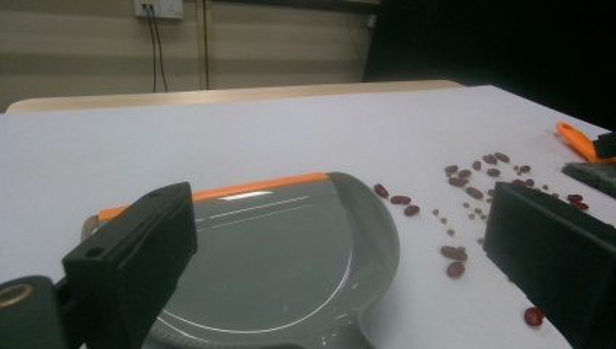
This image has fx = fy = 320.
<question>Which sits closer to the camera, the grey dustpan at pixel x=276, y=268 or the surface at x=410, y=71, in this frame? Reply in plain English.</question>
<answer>The grey dustpan at pixel x=276, y=268 is nearer the lens.</answer>
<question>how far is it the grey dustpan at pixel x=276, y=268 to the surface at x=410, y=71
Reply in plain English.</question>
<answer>The distance is about 56.0 in.</answer>
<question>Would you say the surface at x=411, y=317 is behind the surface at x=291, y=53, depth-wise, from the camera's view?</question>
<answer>no</answer>
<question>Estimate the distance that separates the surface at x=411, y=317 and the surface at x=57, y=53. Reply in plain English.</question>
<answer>About 55.2 in, straight-line.</answer>
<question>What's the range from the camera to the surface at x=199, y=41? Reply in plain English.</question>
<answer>Close to 52.7 in.</answer>
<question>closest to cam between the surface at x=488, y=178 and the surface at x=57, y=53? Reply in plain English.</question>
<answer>The surface at x=488, y=178 sits closer.</answer>
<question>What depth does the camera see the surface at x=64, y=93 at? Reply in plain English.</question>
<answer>Somewhere near 45.7 in.</answer>
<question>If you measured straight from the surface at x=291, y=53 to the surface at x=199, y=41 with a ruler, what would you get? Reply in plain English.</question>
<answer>Somewhere around 17.5 in.</answer>
